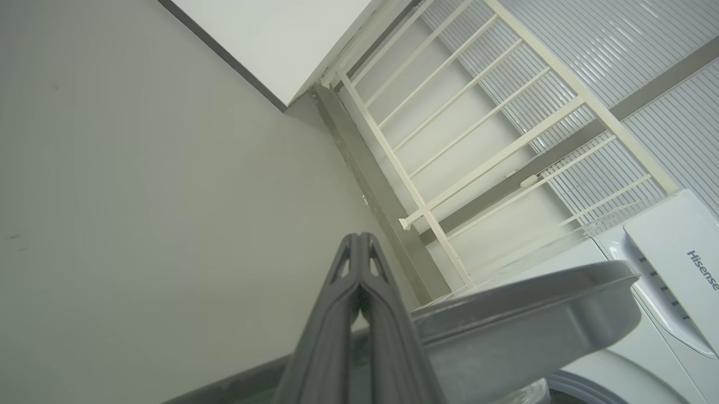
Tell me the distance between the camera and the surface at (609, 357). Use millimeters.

359 millimeters

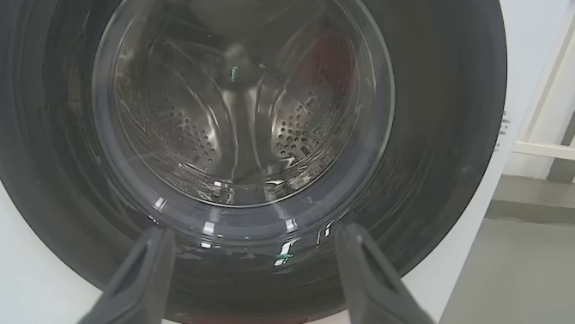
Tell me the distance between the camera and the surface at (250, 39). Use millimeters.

395 millimeters

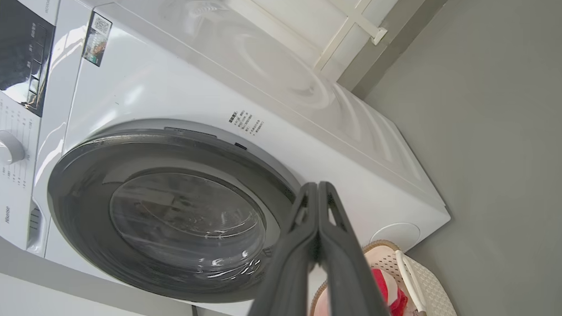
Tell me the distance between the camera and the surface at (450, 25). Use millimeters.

823 millimeters

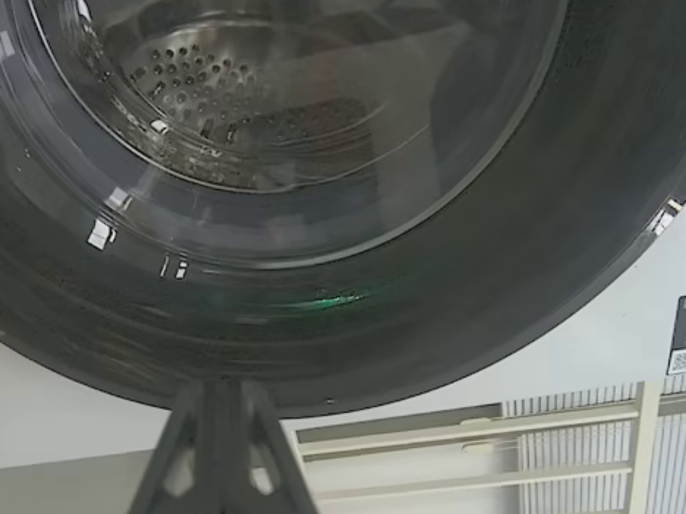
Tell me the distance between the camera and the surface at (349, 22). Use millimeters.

381 millimeters

